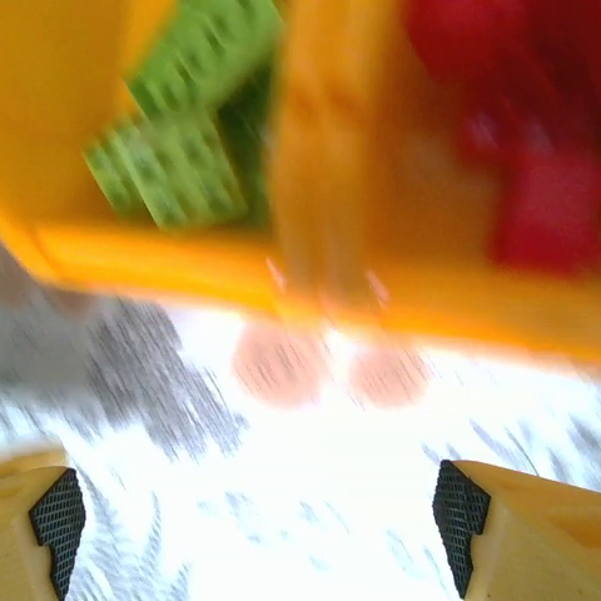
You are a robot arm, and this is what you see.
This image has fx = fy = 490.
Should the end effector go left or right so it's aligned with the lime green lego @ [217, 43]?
The lime green lego @ [217, 43]? left.
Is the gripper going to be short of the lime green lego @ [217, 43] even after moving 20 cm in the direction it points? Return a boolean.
False
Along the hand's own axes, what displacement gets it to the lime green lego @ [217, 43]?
Go 1.2 cm left, 8.1 cm up and 11.3 cm forward.
